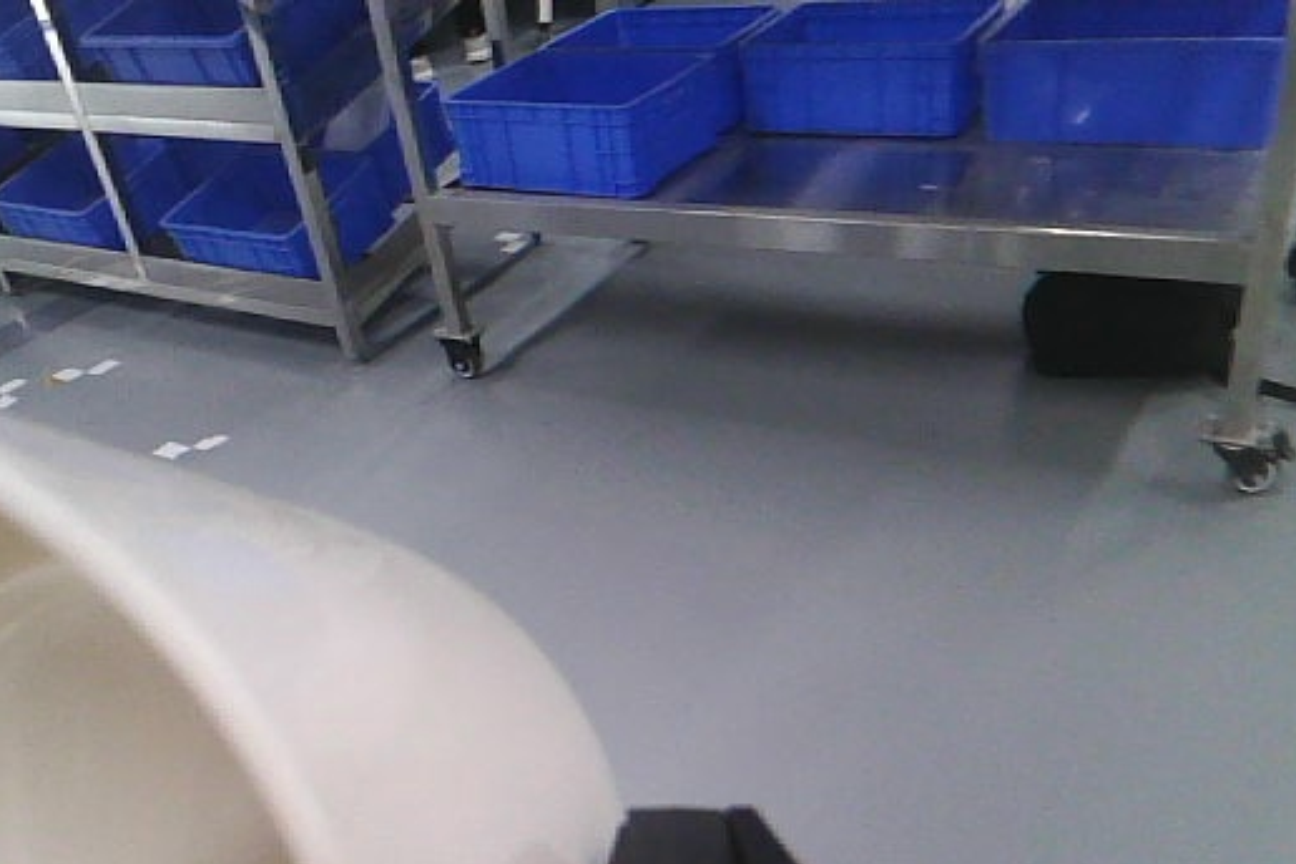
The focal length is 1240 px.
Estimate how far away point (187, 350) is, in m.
2.806
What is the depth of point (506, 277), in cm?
283.1
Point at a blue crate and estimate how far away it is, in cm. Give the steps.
Pixel: (591, 124)
Endpoints: (450, 119), (713, 126)
Size in pixels = sqrt((713 - 450)^2 + (126 - 119)^2) = 263 px
Physical size ≈ 47.1 cm
Depth = focal length * physical size / size in pixels = 1240 * 47.1 / 263 = 222.1 cm
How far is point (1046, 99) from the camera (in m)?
1.980
